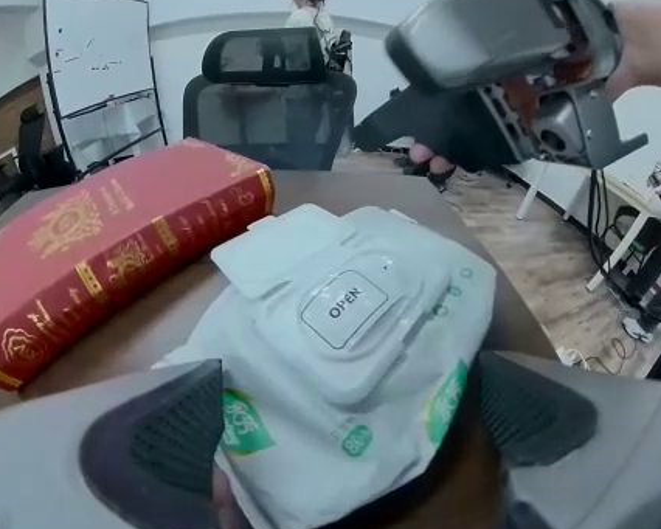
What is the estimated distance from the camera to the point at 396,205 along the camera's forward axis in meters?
0.27

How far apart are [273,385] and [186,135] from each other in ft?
2.59

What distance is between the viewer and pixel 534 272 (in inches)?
52.20

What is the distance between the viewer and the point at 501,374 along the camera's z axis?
0.08 m

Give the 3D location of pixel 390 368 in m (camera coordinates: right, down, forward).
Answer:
(0.026, 0.046, 0.097)

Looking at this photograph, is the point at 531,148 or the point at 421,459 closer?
the point at 421,459

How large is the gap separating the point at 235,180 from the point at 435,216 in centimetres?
22.1

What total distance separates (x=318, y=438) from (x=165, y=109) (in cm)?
326.0

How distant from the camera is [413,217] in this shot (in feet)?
0.83

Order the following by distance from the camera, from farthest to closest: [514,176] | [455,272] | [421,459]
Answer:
1. [514,176]
2. [455,272]
3. [421,459]

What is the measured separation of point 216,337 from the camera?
4.30 inches

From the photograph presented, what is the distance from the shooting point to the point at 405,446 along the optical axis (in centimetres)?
7.7

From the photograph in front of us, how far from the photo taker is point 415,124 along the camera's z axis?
0.470 feet

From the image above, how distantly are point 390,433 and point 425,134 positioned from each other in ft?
0.58

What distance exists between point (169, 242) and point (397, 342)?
16.4 cm

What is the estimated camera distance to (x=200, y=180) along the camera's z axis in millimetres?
188

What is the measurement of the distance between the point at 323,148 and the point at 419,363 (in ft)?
2.02

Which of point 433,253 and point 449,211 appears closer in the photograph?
point 433,253

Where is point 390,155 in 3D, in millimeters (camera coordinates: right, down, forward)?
(763, -1407, 2778)

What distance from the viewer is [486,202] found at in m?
2.04

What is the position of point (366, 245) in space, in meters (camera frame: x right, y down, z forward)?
(0.024, -0.012, 0.150)

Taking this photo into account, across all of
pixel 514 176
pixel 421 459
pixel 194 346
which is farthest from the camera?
pixel 514 176

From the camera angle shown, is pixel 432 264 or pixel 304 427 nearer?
pixel 304 427
